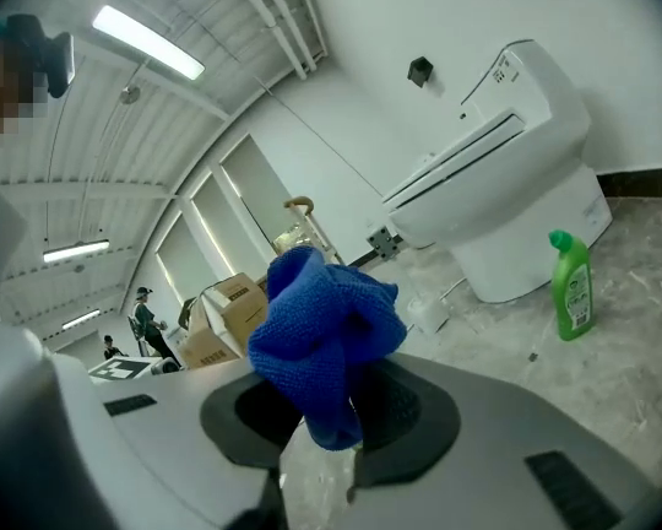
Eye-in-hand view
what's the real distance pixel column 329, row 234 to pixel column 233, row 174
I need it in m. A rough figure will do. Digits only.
1.8

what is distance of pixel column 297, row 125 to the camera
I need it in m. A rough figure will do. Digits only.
2.0

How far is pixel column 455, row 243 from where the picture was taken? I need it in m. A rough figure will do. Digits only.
0.4

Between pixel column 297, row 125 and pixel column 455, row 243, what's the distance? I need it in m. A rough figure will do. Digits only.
2.4

